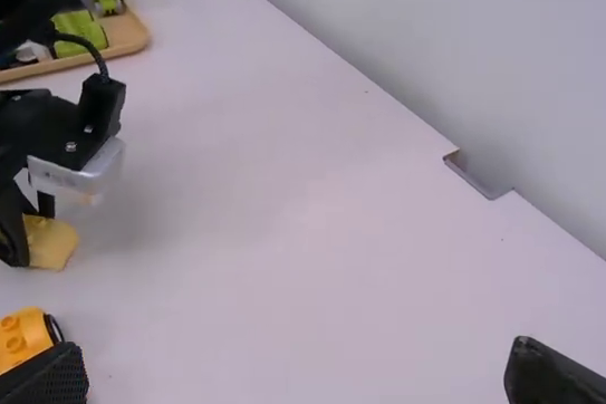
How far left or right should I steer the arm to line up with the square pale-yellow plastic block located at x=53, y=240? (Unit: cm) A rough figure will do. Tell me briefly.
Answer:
About 17 centimeters to the left, I think.
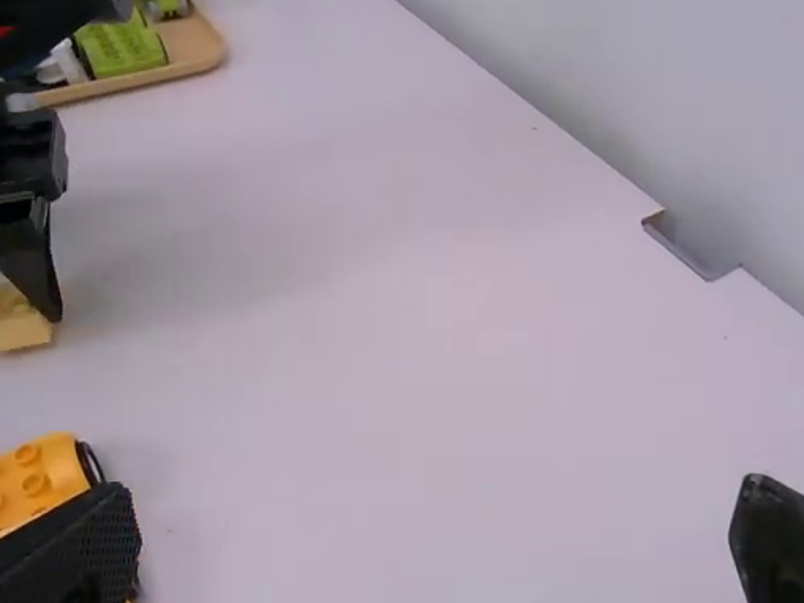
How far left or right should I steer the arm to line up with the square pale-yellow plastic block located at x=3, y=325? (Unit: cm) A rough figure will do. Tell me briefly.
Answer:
About 21 centimeters to the left, I think.
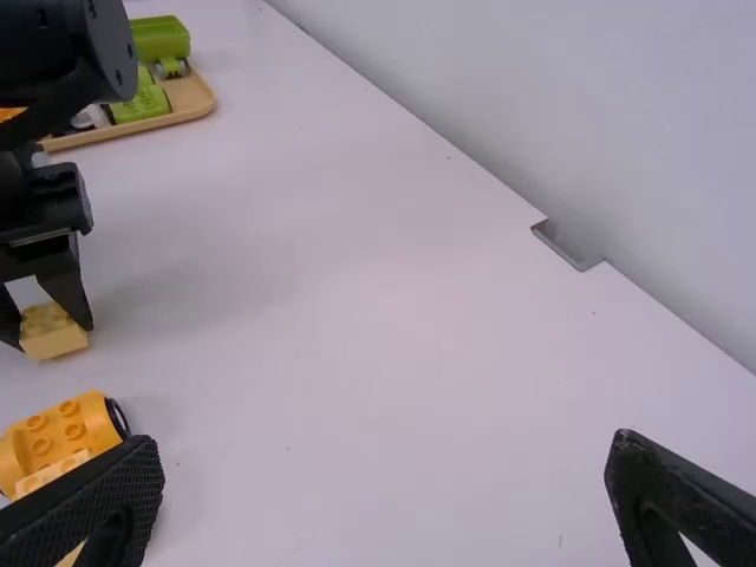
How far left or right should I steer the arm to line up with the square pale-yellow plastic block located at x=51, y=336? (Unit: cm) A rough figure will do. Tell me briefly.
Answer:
About 21 centimeters to the left, I think.
